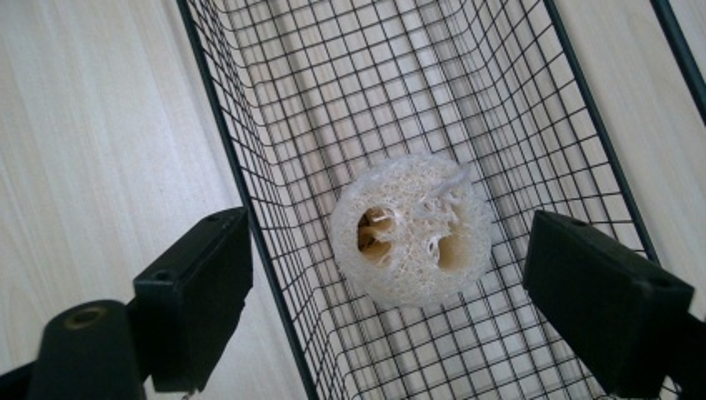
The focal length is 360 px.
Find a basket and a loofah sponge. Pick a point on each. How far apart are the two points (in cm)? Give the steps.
Basket: at (348, 84), depth ≈ 22.8 cm
Loofah sponge: at (410, 217), depth ≈ 14.0 cm
Offset in the image plane ≈ 8.3 cm
Depth offset = 22.8 - 14.0 = 8.8 cm
Total distance = √(offset in the image plane² + depth offset²) = √(8.3² + 8.8²) = 12.1 cm
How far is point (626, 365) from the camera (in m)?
0.064
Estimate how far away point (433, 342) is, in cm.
21.7
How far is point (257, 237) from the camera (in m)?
0.141
